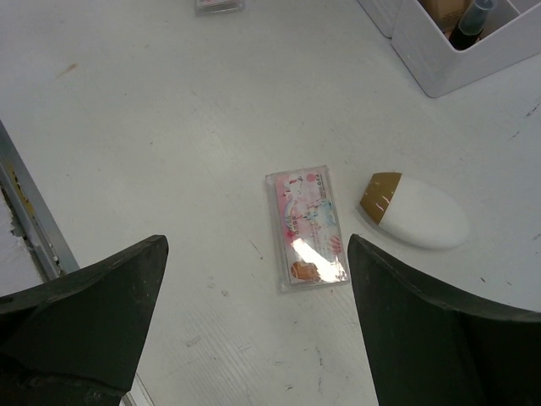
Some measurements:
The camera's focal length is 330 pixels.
Estimate how far the pink flat packet sits to the left or right of the gripper tips. (Unit: cm) No need to be exact. Reply in plain English.
From here, 4 centimetres to the right.
Suppose you drive the end effector forward by 20 centimetres. Would you still come up short of the pink flat packet? Yes or no?
No.
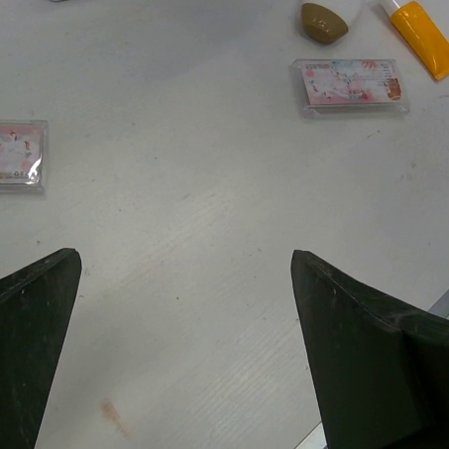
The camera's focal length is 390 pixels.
Estimate how far the orange tube sits to the left or right of the gripper tips. (Unit: cm) No need to be exact. Reply in plain English.
From here, 25 centimetres to the right.
Suppose you drive the end effector forward by 59 centimetres. Would you still come up short of the orange tube? Yes or no?
No.
